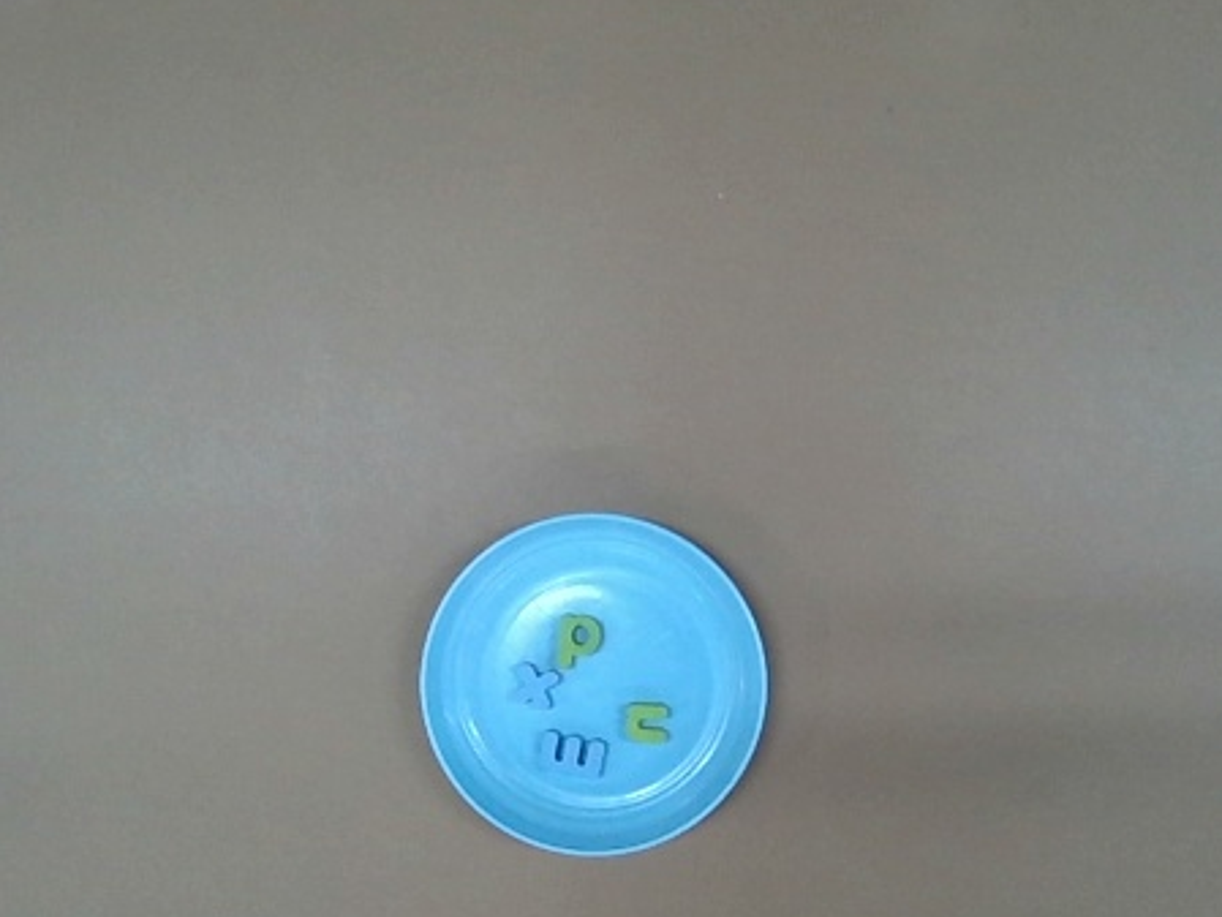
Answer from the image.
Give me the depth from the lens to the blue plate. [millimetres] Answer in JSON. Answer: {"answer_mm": 629}
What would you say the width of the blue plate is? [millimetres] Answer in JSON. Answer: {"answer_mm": 199}
